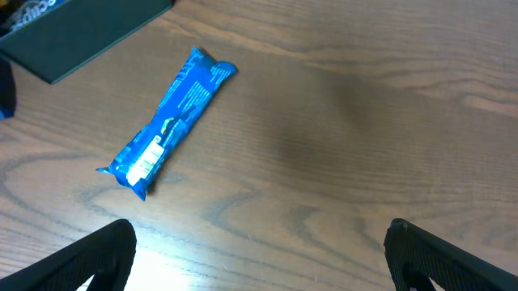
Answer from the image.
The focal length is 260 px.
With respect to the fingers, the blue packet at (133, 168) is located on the left.
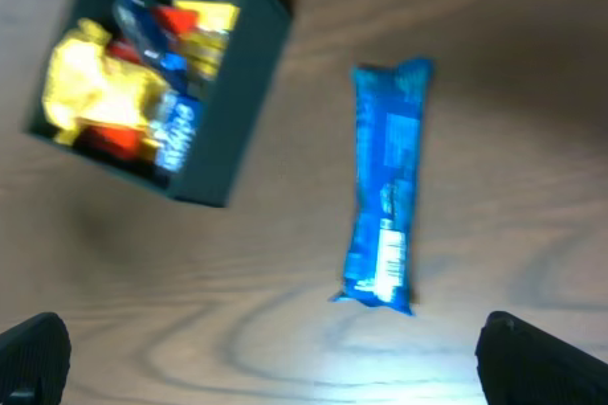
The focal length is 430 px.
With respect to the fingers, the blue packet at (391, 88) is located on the right.
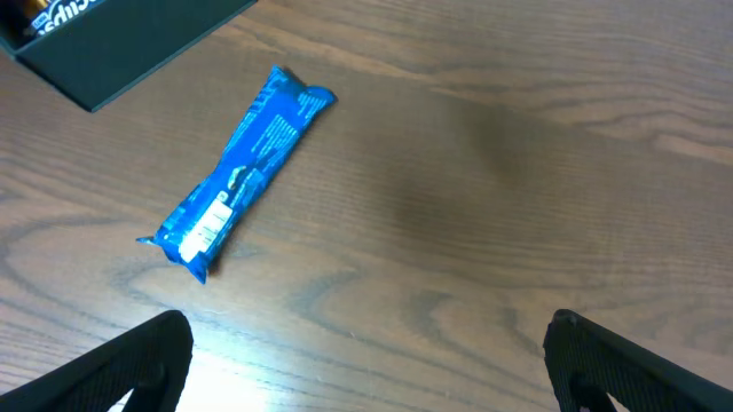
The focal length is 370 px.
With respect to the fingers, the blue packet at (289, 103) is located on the left.
